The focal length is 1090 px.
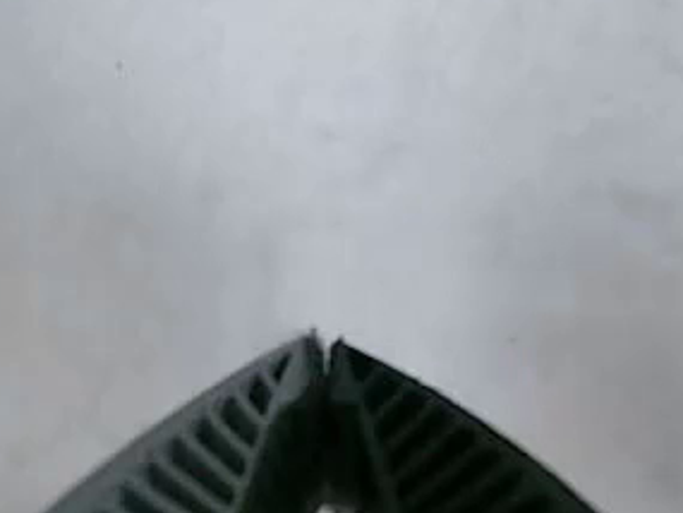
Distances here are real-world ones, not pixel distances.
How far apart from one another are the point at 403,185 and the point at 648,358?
46mm

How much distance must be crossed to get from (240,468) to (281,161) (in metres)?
0.078

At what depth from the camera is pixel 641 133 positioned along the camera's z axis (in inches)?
6.86

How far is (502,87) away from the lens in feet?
0.582

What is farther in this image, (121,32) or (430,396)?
(121,32)

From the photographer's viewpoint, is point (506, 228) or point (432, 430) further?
point (506, 228)

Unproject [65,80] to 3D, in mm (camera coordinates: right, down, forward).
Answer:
(-47, -30, 183)

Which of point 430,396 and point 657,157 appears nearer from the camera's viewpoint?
point 430,396

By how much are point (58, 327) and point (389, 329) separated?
53 mm

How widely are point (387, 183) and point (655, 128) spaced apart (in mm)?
44

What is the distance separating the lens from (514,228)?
174mm

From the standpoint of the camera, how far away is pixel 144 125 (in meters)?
0.181

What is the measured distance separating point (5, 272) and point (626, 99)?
105 millimetres

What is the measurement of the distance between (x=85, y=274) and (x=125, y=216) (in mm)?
11

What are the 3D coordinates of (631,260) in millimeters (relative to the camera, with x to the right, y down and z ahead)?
(46, 1, 172)

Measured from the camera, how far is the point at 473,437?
4.45 inches

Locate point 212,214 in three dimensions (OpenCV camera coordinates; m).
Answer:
(-0.021, -0.007, 0.178)

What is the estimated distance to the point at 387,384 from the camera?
0.411 feet

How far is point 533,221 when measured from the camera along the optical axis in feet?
0.570

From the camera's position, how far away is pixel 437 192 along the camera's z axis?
6.91 inches

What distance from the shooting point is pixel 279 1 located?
0.183m
